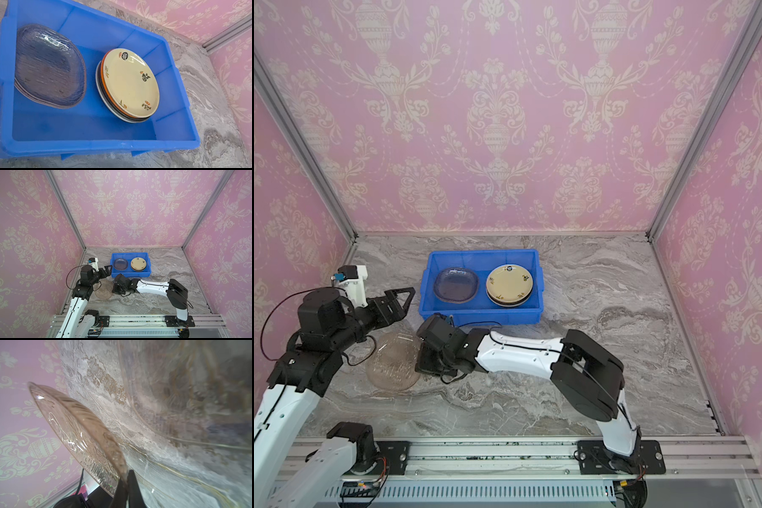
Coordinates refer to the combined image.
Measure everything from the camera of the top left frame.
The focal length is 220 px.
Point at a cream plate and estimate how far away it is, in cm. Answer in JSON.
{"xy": [131, 80], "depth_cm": 49.2}
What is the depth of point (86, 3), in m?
0.580
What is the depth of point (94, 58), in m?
0.493
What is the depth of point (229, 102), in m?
0.861
